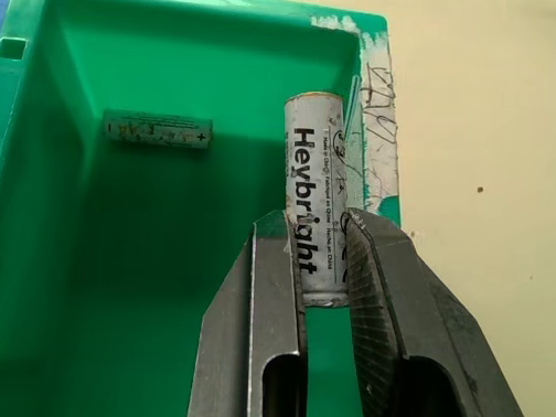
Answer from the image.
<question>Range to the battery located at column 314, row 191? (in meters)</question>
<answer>0.104</answer>
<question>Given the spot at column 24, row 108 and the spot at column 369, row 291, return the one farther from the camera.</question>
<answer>spot at column 24, row 108</answer>
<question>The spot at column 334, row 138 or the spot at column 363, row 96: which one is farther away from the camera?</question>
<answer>spot at column 363, row 96</answer>
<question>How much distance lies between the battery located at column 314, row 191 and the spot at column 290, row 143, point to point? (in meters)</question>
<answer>0.015</answer>
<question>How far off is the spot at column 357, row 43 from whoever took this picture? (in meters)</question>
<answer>0.145</answer>
